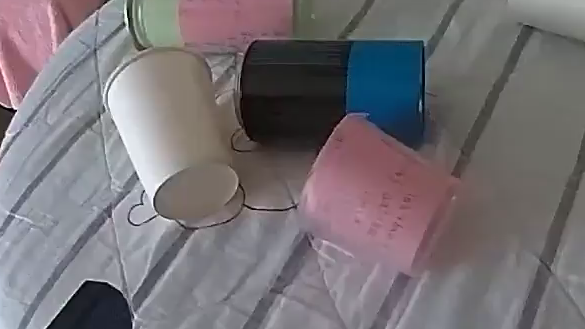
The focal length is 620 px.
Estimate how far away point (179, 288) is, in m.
0.32
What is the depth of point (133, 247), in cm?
33.9
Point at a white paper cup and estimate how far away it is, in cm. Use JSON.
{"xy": [158, 97], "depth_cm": 34.2}
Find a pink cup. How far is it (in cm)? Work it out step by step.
Pixel: (375, 197)
Endpoints: (314, 164), (440, 225)
Apparent span = √((440 - 314)² + (225 - 164)²) = 140 px
Physical span ≈ 6.7 cm
Depth = focal length · physical span / apparent span = 620 · 6.7 / 140 = 29.7 cm
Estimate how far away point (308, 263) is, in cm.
32.8
